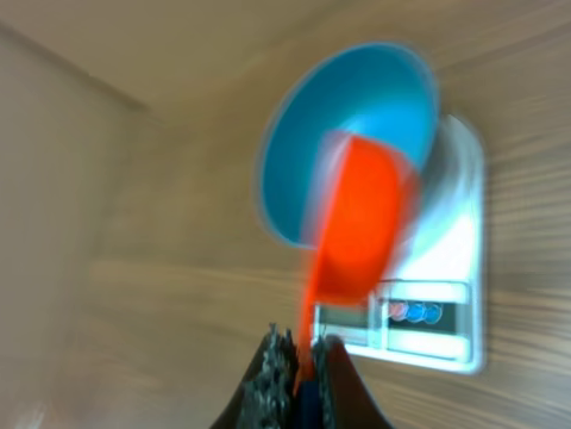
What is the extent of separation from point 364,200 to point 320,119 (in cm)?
26.7

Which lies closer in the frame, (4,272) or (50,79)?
(4,272)

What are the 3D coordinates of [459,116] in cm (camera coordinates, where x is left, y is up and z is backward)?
(-15.7, 8.8, -33.5)

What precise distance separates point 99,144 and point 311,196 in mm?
733

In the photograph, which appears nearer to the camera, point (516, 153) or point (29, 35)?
point (516, 153)

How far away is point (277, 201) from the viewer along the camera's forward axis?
1.109 feet

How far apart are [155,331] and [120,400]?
0.390ft

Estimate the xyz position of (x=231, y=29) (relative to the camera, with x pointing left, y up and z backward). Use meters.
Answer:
(0.085, 0.296, -0.621)

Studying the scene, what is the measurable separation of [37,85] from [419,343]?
88.7cm

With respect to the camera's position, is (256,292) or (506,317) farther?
(256,292)

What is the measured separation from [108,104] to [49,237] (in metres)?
0.333

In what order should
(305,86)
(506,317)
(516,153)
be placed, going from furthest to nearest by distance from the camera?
1. (305,86)
2. (516,153)
3. (506,317)

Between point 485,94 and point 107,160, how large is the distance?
33.48 inches

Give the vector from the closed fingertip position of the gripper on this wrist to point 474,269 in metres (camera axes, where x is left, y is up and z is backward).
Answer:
(-0.126, -0.005, -0.168)

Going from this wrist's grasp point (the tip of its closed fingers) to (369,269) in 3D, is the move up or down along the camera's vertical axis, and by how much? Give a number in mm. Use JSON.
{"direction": "up", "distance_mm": 19}

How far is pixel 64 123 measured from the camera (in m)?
0.864

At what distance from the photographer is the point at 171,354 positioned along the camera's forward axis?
0.541 m

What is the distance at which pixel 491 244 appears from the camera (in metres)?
0.280

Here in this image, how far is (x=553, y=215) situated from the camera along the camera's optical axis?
256 millimetres

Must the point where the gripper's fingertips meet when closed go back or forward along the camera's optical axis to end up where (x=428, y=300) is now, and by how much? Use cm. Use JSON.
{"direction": "forward", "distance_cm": 18.7}

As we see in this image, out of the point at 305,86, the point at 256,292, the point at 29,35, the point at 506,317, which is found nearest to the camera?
the point at 506,317

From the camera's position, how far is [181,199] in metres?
0.674

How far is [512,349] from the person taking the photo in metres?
0.249

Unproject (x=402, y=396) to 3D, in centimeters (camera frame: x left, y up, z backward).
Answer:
(-9.1, -14.1, -29.3)

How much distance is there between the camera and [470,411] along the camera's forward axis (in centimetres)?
25.6

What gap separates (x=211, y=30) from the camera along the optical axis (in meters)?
0.636

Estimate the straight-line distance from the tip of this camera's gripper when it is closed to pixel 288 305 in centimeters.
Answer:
32.3
